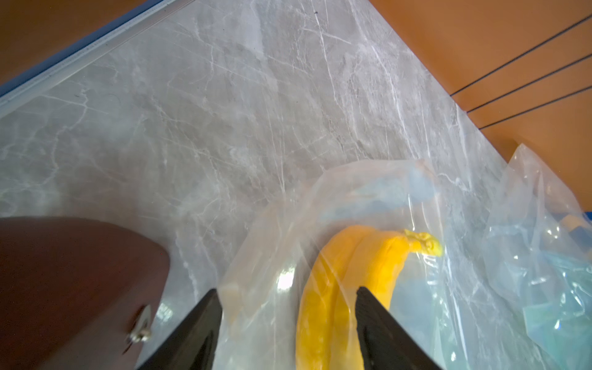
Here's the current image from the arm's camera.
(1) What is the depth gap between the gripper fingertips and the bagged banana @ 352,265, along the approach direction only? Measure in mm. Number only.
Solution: 50
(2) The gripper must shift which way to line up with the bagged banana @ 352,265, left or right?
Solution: right
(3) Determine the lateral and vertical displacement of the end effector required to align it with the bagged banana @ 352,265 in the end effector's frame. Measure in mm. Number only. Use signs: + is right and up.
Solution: (47, -36)
